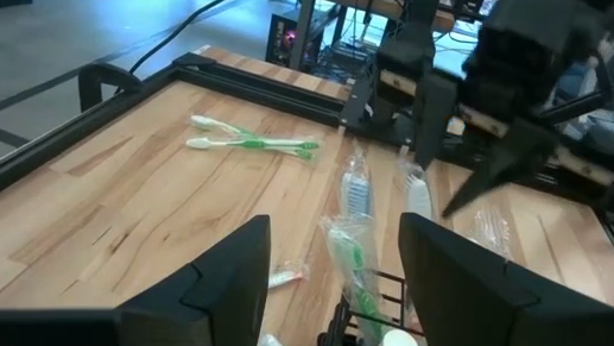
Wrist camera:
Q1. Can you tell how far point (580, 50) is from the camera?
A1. ~21.5 cm

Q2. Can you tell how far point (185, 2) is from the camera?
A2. ~389.5 cm

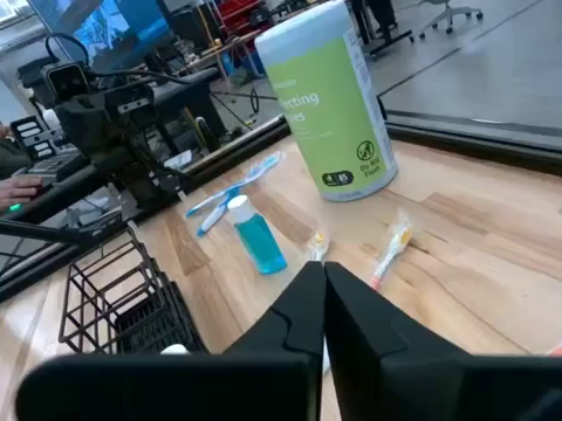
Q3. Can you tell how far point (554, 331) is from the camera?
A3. ~23.7 cm

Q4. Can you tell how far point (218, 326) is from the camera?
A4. ~37.9 cm

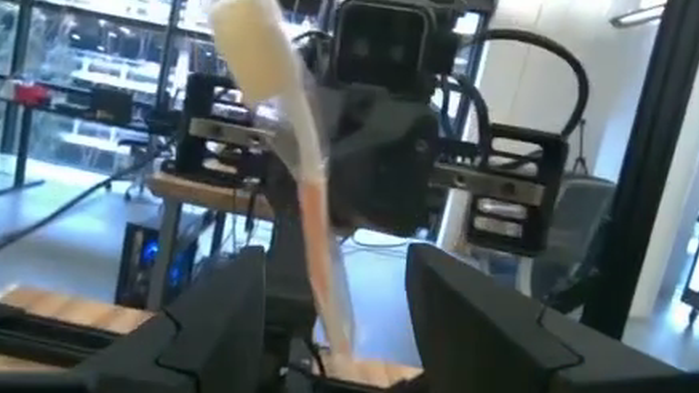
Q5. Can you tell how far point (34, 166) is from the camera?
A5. ~416.8 cm

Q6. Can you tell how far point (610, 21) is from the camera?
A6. ~420.3 cm

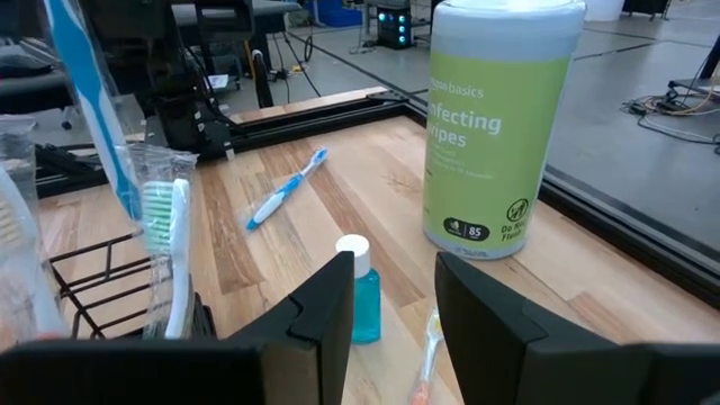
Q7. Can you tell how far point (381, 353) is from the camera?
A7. ~27.3 cm

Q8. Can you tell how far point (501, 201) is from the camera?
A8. ~30.7 cm

